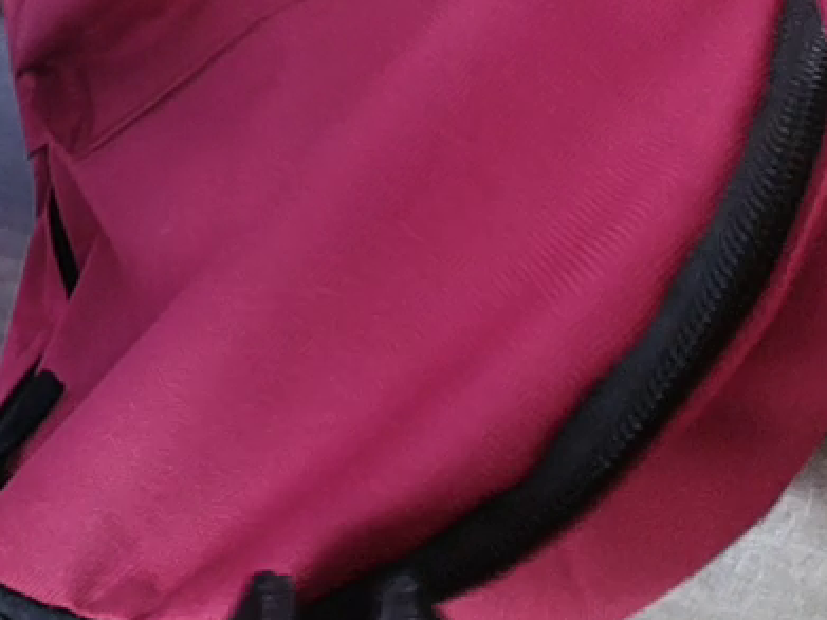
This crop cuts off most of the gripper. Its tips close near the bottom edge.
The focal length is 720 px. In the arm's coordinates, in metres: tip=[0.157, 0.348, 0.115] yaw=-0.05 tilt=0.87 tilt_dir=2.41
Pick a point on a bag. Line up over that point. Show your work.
Bag: pixel (462, 51)
Where the gripper would land: (419, 558)
Error right in the image ≈ -0.004 m
Error up in the image ≈ 0.089 m
Image right, in the arm's axes = (cos(yaw), sin(yaw)) = (cos(-0.05), sin(-0.05)) = (0.999, -0.050)
Image up, in the arm's axes = (-sin(yaw), cos(yaw)) = (0.050, 0.999)
Move = error right × image right + error up × image up = -0.004 × (0.999, -0.050) + 0.089 × (0.050, 0.999) = (0.000, 0.089) m
Goal = tip + move = (0.157, 0.348) + (0.000, 0.089) = (0.157, 0.437) m
Length of the move = √(0.000² + 0.089²) = 0.089 m
Lined up before moving (within 0.02 m)? 0.089 ≥ 0.02, so no
